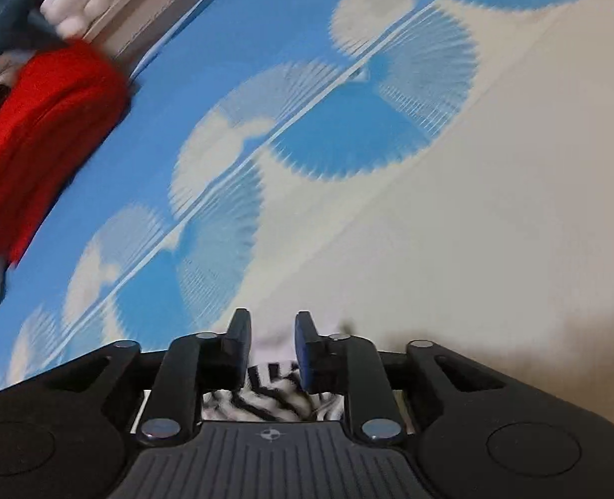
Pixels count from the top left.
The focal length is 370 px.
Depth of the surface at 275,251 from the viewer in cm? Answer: ~35.3 cm
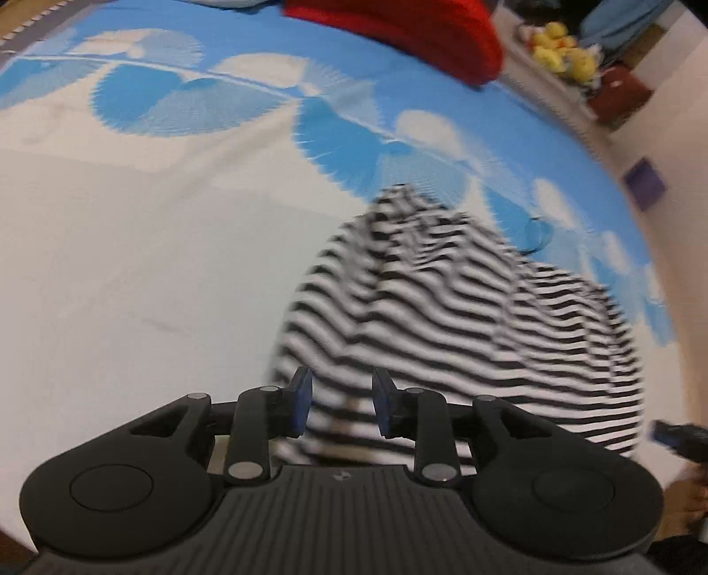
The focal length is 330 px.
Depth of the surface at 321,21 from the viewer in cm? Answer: ~59.0 cm
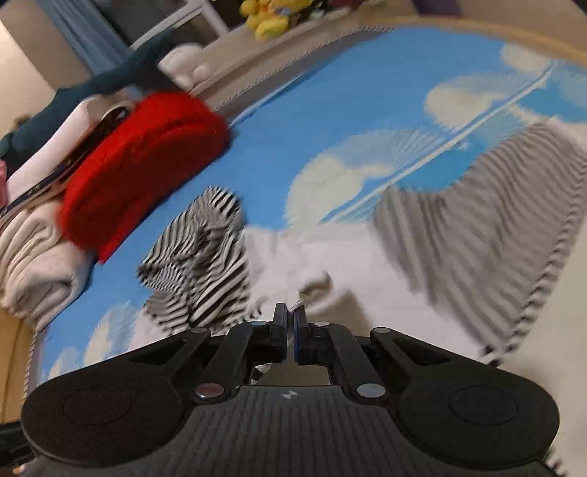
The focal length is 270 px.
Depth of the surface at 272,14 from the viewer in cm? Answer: ~92.4 cm
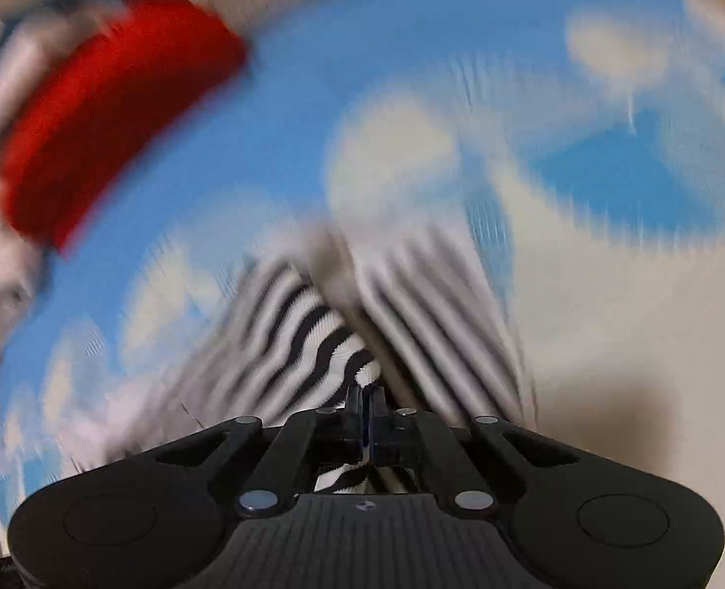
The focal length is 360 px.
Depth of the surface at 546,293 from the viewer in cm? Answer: ~21.4 cm
